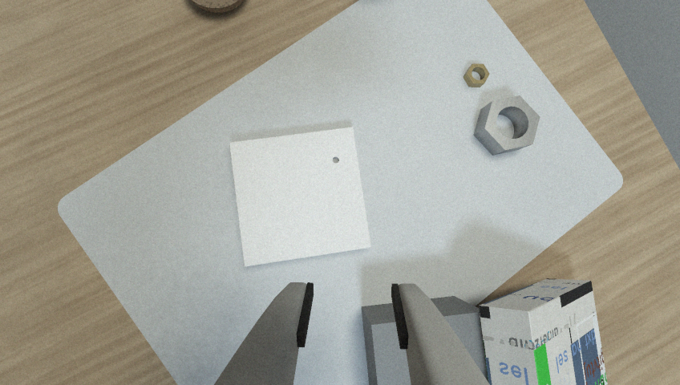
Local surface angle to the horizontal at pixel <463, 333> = 0°
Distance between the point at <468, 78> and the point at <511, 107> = 40 mm
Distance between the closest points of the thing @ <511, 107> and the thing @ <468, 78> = 18 mm
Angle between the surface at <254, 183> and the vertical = 90°
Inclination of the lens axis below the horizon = 84°
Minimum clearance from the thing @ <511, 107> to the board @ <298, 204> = 97 mm
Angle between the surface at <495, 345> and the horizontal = 55°
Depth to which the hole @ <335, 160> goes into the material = 7 mm
